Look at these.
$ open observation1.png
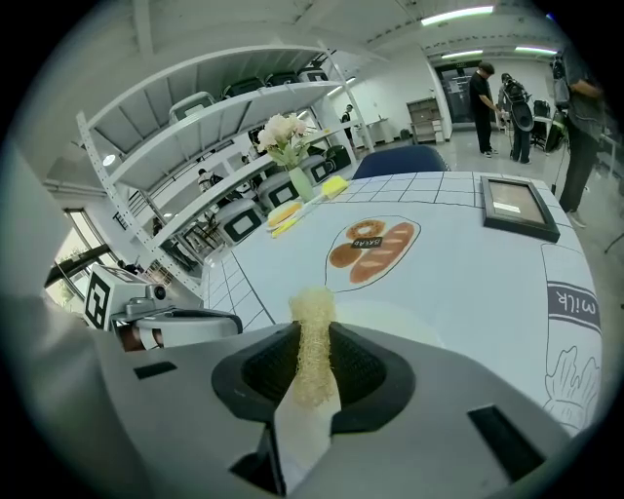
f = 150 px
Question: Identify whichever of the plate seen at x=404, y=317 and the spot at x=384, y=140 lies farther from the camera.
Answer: It would be the spot at x=384, y=140.

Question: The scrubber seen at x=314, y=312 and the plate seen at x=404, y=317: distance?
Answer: Close to 81 mm.

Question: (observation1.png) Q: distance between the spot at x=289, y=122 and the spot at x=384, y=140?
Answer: Best guess: 5004 mm.

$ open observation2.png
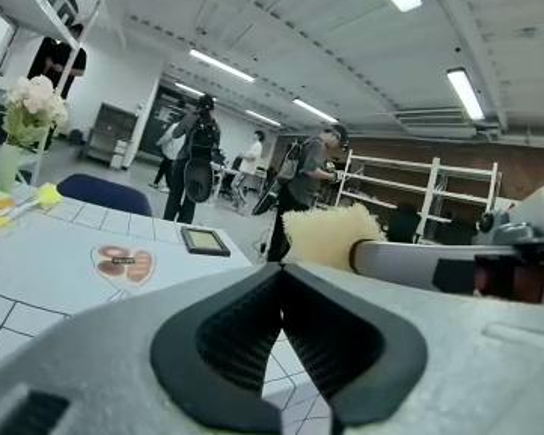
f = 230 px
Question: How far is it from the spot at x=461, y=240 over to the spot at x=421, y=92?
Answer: 2334 mm

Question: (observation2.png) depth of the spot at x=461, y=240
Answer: I'd estimate 2742 mm.

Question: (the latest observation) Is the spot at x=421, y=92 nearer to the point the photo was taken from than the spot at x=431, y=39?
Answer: No

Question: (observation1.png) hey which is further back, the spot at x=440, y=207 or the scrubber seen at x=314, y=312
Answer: Looks like the spot at x=440, y=207.

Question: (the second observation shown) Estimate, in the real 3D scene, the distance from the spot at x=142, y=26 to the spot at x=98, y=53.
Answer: That's roughly 1156 mm.

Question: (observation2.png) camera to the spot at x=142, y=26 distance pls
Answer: About 2814 mm from the camera.

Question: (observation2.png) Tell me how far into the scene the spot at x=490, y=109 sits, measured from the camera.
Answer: The spot at x=490, y=109 sits about 2337 mm away.

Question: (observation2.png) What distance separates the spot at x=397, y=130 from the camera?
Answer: Approximately 4126 mm.

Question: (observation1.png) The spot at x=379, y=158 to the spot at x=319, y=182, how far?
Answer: Roughly 911 mm.

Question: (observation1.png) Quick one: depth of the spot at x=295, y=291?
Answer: Maybe 214 mm.

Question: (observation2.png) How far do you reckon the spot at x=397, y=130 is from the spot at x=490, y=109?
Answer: They're about 1945 mm apart.

